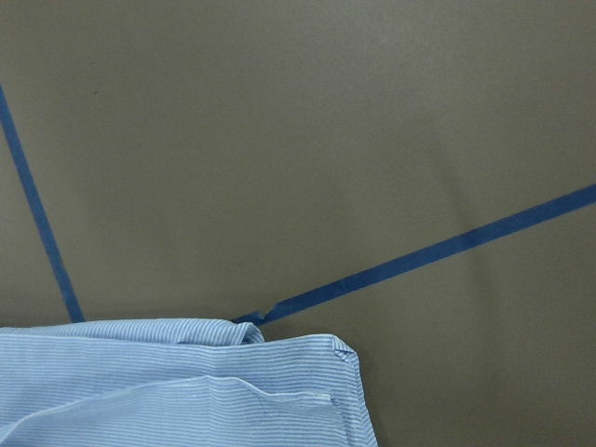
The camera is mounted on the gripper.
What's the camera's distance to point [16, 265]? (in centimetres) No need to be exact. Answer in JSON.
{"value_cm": 31}

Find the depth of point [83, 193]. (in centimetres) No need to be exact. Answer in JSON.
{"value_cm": 30}

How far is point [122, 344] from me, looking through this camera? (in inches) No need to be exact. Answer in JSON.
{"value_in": 11}

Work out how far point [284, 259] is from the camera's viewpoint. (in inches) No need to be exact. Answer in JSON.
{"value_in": 11}

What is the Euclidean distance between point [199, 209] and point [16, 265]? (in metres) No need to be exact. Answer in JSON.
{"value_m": 0.15}

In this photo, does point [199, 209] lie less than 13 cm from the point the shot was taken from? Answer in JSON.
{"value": false}

